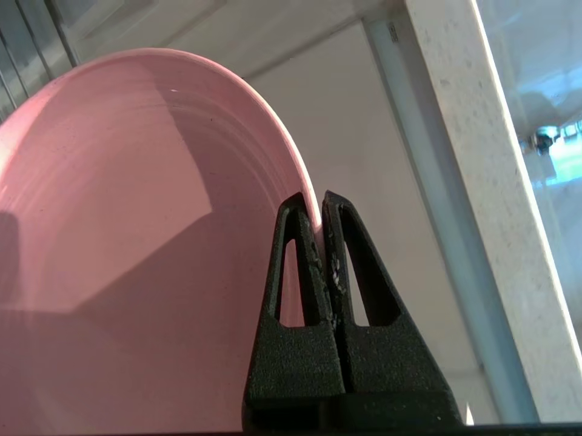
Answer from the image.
[request] what depth is the surface at (x=416, y=125) at
I need it in millimeters. Tell me briefly.
[reply] 312 mm.
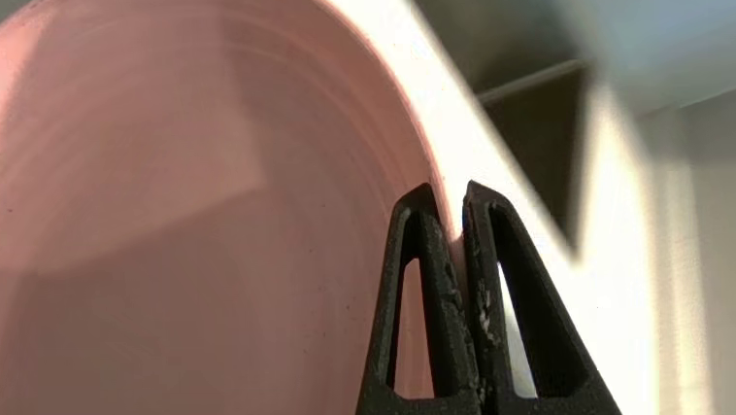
[request] what depth is the surface at (x=645, y=12) at
I need it in millimeters. Tell me briefly.
[reply] 874 mm.
